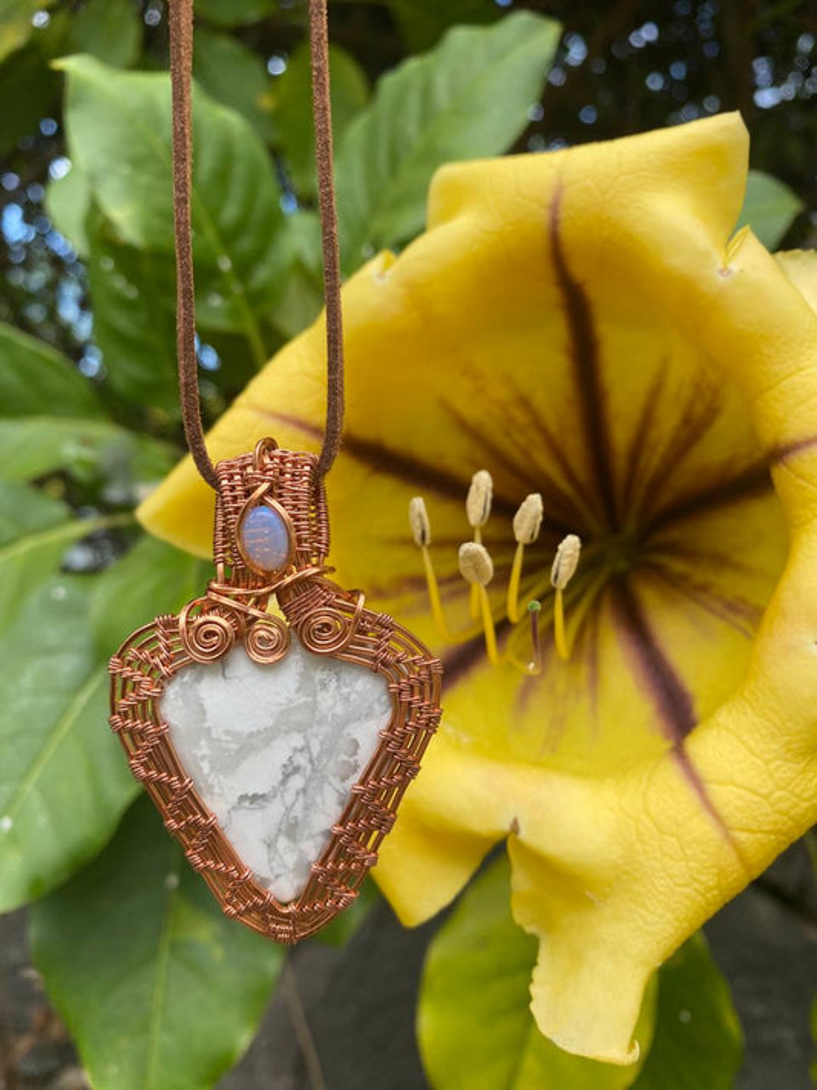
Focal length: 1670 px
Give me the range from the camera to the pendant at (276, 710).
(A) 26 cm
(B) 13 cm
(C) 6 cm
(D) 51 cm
A
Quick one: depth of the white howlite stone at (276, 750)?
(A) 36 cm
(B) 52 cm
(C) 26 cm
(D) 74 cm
C
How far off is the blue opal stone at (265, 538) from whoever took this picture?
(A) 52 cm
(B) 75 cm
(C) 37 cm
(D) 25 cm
D
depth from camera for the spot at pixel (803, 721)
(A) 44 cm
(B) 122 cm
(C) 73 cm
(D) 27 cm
D
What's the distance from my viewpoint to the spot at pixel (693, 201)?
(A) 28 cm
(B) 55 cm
A
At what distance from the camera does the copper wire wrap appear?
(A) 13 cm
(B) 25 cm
B
